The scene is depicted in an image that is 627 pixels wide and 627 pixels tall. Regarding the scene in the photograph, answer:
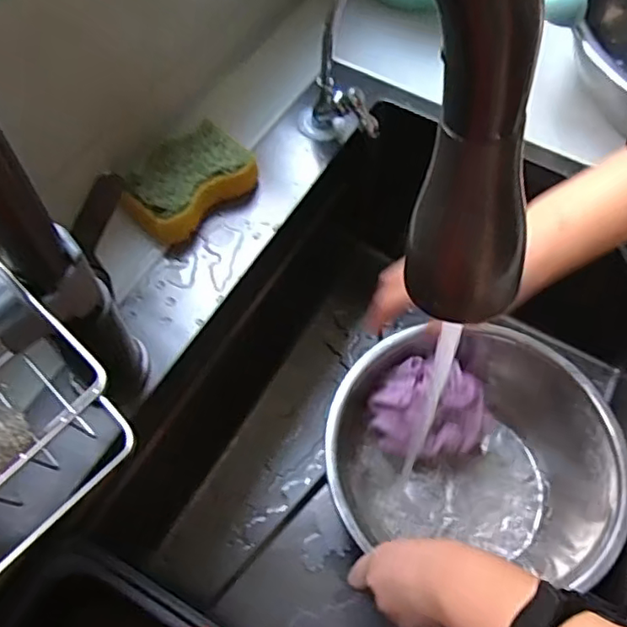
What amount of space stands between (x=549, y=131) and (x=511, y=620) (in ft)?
1.43

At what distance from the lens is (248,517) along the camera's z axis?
57.1 cm

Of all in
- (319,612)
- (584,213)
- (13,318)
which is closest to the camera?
(13,318)

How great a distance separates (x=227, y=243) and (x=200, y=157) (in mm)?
74

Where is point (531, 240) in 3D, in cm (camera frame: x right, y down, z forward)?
(13.7, -4.6, 36.9)

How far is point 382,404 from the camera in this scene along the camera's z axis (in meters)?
0.57

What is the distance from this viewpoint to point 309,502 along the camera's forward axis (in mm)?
586

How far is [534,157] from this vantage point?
0.53m

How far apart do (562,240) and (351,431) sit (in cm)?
30.0

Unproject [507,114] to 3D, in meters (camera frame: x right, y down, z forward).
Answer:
(0.061, -0.062, 0.184)

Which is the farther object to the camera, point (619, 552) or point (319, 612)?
point (319, 612)

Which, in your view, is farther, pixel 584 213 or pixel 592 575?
pixel 592 575

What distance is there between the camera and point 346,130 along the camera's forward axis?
0.53 m

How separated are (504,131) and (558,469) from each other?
49.7cm

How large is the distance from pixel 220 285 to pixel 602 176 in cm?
27.5

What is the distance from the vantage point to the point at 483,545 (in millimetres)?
560

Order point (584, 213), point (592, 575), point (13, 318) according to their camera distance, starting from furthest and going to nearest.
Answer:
point (592, 575) → point (584, 213) → point (13, 318)

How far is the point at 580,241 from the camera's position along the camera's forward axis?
36.0cm

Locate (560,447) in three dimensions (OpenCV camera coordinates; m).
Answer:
(0.251, 0.137, 0.598)

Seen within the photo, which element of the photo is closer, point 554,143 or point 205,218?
point 205,218

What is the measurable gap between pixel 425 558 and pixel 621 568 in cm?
16.6

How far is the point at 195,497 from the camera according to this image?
570mm

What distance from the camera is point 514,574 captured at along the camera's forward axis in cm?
34.5
